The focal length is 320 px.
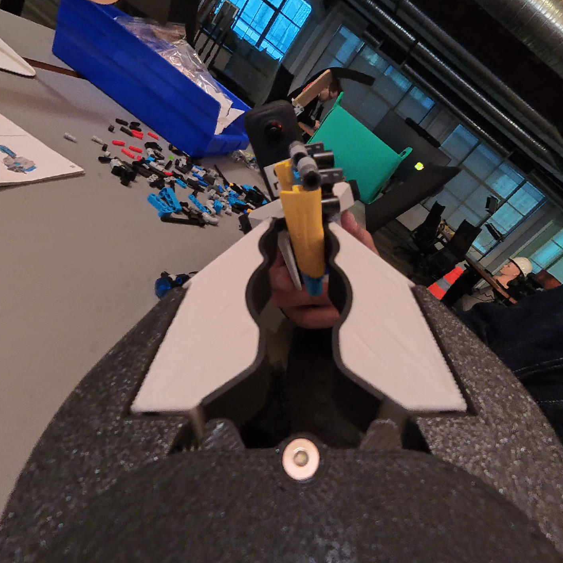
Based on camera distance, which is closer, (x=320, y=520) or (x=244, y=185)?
(x=320, y=520)

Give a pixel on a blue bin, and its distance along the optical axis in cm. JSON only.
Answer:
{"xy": [138, 73], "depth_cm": 47.2}

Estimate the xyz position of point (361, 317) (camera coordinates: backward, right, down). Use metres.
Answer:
(-0.084, 0.022, 0.009)

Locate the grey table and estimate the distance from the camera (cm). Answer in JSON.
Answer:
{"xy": [27, 283], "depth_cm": 20.4}

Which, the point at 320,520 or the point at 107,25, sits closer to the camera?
the point at 320,520

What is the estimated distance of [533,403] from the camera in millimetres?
63

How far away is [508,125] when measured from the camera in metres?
4.415

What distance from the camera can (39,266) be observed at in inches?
8.56

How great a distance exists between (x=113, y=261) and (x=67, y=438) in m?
0.218

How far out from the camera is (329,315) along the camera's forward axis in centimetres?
24.9

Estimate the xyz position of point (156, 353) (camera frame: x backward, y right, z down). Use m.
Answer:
(-0.078, -0.028, 0.016)

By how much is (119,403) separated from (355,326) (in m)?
0.054

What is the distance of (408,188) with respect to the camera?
3.713 ft

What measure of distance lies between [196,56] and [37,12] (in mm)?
3233

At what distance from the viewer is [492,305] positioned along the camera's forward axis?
40.0 centimetres

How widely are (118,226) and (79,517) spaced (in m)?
0.278

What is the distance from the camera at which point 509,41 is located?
3334mm

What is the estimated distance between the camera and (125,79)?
0.482 metres
